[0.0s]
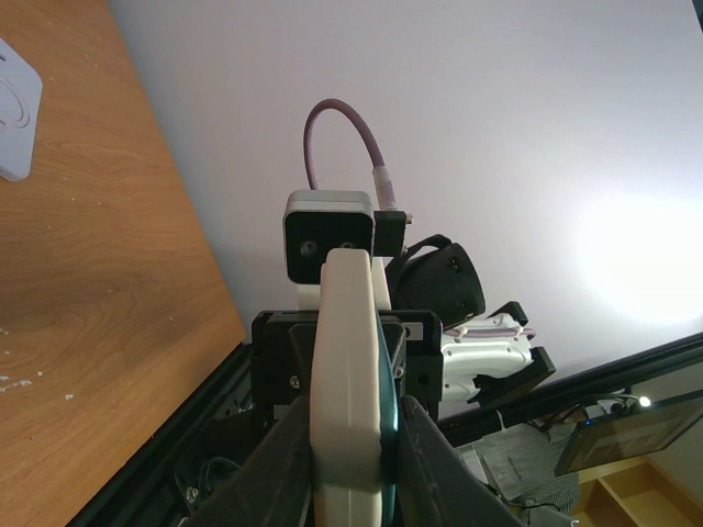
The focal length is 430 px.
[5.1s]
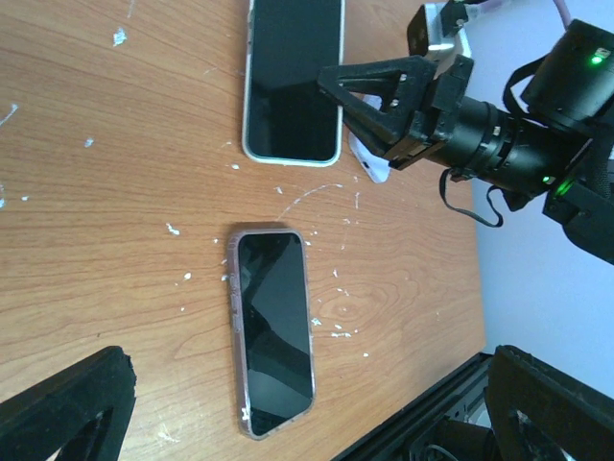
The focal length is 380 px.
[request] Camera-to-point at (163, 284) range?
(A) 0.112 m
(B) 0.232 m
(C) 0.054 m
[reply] (B) 0.232 m
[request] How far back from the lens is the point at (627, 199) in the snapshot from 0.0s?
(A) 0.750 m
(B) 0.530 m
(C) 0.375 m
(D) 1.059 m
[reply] (A) 0.750 m
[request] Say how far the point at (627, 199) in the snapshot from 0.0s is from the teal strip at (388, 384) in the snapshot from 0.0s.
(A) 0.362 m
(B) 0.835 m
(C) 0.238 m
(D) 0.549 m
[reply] (B) 0.835 m
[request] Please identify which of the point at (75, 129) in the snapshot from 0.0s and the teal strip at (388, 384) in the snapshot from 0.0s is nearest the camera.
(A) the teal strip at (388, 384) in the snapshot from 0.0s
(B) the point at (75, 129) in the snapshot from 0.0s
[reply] (A) the teal strip at (388, 384) in the snapshot from 0.0s
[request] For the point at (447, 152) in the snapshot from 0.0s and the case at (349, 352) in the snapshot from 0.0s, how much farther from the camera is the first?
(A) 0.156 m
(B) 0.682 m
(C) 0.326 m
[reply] (B) 0.682 m
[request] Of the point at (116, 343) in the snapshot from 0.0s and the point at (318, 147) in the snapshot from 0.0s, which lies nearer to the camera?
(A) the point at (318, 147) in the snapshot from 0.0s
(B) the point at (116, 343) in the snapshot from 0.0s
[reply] (B) the point at (116, 343) in the snapshot from 0.0s
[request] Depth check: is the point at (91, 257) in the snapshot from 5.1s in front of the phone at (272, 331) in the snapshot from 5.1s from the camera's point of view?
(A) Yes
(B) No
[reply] (A) Yes
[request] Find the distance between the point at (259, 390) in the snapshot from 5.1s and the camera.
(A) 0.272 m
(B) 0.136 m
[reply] (A) 0.272 m
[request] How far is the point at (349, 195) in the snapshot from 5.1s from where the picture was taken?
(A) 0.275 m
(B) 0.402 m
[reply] (B) 0.402 m
